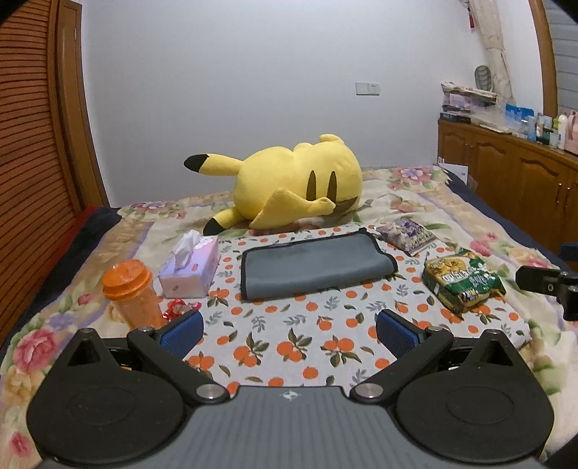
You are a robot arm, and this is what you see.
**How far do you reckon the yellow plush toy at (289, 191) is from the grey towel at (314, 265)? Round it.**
0.22 meters

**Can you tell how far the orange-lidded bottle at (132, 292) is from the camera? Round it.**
0.32 meters

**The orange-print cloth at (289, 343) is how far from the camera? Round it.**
0.39 meters

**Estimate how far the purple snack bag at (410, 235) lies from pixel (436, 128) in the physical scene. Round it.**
1.66 meters

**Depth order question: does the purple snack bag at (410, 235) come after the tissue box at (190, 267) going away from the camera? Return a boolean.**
true

